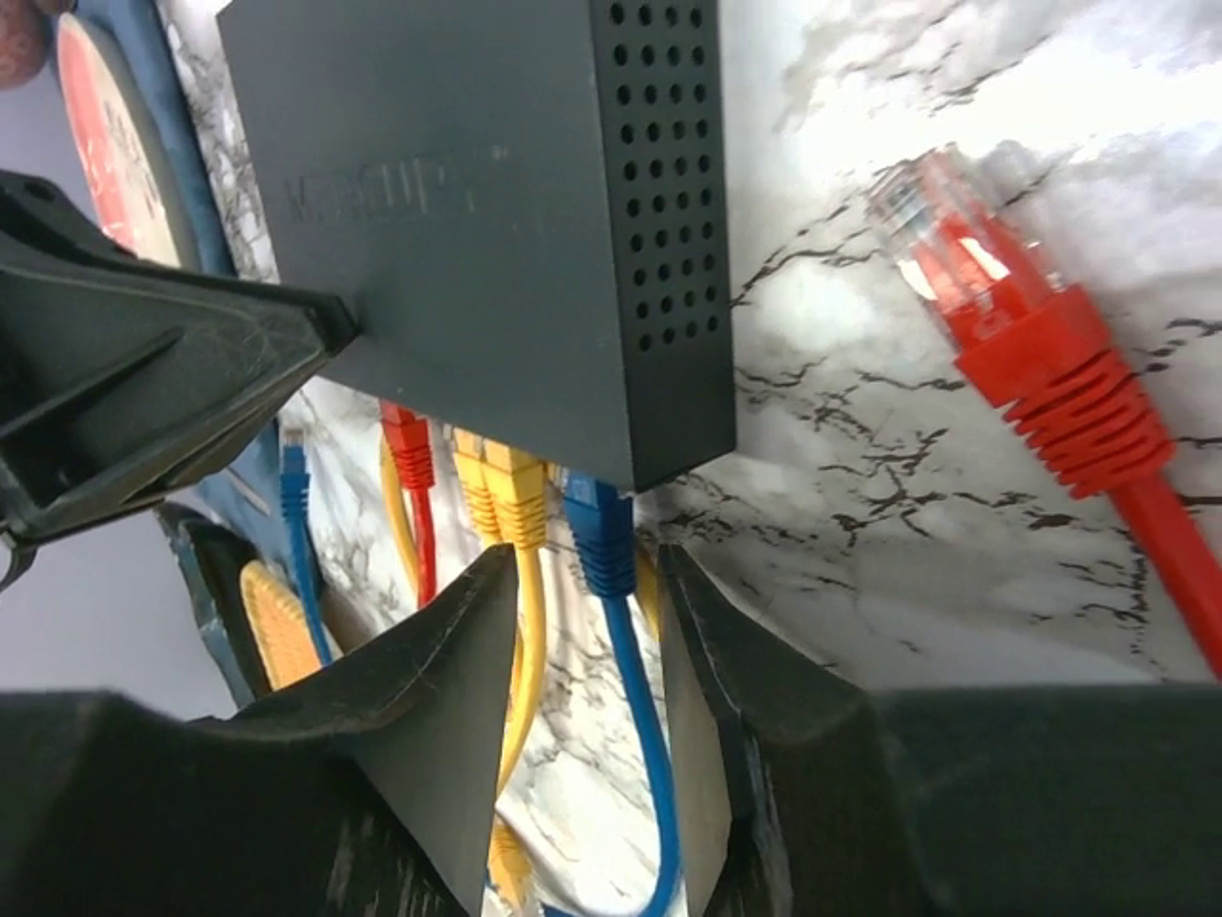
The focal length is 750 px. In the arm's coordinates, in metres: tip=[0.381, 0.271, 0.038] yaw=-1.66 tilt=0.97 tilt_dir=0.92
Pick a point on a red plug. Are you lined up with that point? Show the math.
Red plug: pixel (1033, 342)
Where the gripper would land if it went straight down: (598, 556)
Offset right in the image ≈ 0.071 m
Offset up in the image ≈ 0.057 m
Image right, in the arm's axes = (cos(yaw), sin(yaw)) = (cos(-1.66), sin(-1.66)) = (-0.089, -0.996)
Image up, in the arm's axes = (-sin(yaw), cos(yaw)) = (0.996, -0.089)
Move = offset right · image right + offset up · image up = 0.071 · (-0.089, -0.996) + 0.057 · (0.996, -0.089) = (0.050, -0.076) m
Target = tip + move = (0.381, 0.271) + (0.050, -0.076) = (0.431, 0.195) m
Distance to move = √(0.050² + (-0.076)²) = 0.091 m
Lined up (within 0.02 m)? 0.091 ≥ 0.02, so no
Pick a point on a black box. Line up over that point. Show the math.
Black box: pixel (493, 172)
Where the gripper would land if it went straight down: (598, 556)
Offset right in the image ≈ -0.010 m
Offset up in the image ≈ 0.072 m
Image right, in the arm's axes = (cos(yaw), sin(yaw)) = (cos(-1.66), sin(-1.66)) = (-0.089, -0.996)
Image up, in the arm's axes = (-sin(yaw), cos(yaw)) = (0.996, -0.089)
Move = offset right · image right + offset up · image up = -0.010 · (-0.089, -0.996) + 0.072 · (0.996, -0.089) = (0.073, 0.004) m
Target = tip + move = (0.381, 0.271) + (0.073, 0.004) = (0.454, 0.275) m
Distance to move = √(0.073² + 0.004²) = 0.073 m
Lined up before moving (within 0.02 m)? 0.073 ≥ 0.02, so no
